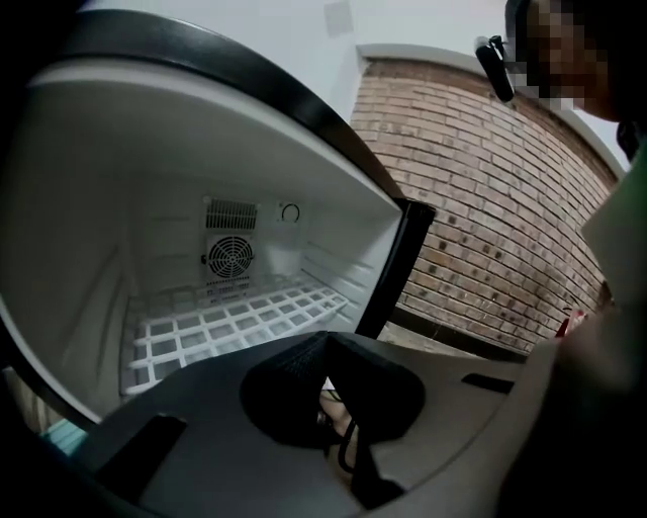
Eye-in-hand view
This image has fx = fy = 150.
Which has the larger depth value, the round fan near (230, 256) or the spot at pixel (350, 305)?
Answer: spot at pixel (350, 305)
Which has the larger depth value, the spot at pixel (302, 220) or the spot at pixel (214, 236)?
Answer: spot at pixel (302, 220)
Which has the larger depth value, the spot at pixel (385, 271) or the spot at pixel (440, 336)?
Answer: spot at pixel (440, 336)
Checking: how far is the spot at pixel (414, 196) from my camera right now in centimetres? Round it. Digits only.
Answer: 58
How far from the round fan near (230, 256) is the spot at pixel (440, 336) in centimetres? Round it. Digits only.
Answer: 89
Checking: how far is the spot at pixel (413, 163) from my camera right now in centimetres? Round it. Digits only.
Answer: 55
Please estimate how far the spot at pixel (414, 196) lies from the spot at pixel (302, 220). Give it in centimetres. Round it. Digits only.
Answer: 53
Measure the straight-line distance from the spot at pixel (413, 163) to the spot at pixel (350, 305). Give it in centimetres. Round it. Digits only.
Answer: 66
